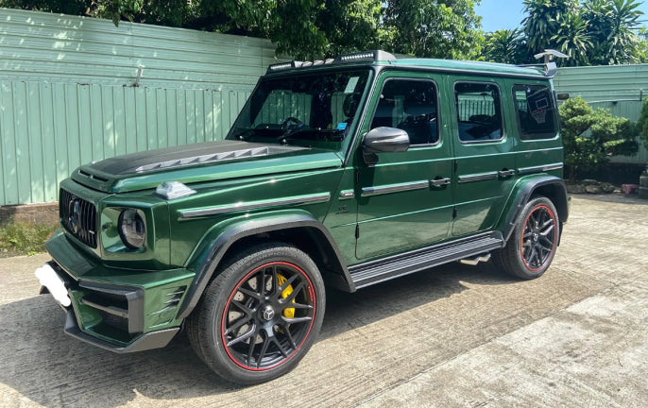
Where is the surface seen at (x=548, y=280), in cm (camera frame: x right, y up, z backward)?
(231, -78, -546)

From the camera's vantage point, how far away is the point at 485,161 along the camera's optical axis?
15.6 feet

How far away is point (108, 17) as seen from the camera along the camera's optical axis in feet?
23.4

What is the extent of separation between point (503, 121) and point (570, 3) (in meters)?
22.5

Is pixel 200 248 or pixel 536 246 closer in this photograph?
pixel 200 248

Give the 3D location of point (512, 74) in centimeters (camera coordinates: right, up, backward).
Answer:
(181, 125, -511)

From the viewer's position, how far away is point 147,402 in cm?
313

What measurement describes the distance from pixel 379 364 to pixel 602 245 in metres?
4.77

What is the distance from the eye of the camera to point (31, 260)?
6031 millimetres

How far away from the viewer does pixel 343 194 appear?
3.73 metres

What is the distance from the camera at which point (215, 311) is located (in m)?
3.07

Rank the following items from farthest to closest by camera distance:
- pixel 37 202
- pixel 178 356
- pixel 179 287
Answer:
pixel 37 202 → pixel 178 356 → pixel 179 287

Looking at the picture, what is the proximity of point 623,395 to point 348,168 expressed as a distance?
2226 millimetres

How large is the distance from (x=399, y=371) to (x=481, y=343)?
79 cm

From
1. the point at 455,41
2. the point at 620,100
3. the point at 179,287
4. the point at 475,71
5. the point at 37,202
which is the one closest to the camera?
the point at 179,287

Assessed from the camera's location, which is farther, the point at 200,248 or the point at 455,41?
the point at 455,41

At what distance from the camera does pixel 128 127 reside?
24.1 ft

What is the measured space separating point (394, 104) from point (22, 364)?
319 cm

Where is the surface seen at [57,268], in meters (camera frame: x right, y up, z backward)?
(-1.76, -0.43, -3.50)

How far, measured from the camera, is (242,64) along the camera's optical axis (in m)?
8.41

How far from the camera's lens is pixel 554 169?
18.3ft

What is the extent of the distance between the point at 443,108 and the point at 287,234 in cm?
177

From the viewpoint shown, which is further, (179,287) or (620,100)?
(620,100)
